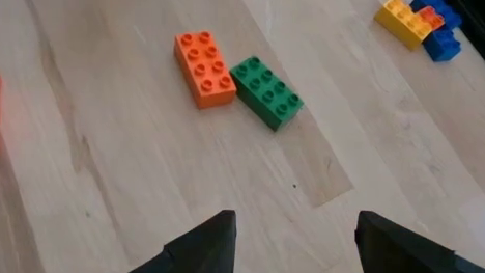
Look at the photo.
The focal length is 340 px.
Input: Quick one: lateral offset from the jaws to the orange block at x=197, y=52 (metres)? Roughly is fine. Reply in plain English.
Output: Laterally, the orange block at x=197, y=52 lies away from the gripper tips by 0.07 metres to the left.
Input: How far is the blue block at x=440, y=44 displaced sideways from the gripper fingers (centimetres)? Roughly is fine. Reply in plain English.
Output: The left/right displacement of the blue block at x=440, y=44 relative to the tool tip is 20 centimetres to the right.
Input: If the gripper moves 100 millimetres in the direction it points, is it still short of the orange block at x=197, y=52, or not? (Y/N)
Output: Y
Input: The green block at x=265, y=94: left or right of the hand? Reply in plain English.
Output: To line up with the green block at x=265, y=94, the gripper must shift left.
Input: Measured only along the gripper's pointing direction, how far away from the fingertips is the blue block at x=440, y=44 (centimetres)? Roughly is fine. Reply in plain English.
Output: Along the gripper's pointing direction, the blue block at x=440, y=44 lies ahead of the fingertips by 33 centimetres.
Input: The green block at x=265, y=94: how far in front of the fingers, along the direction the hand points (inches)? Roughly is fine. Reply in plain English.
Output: Looking down the gripper's axis, the fingertips are behind the green block at x=265, y=94 by 7 inches.
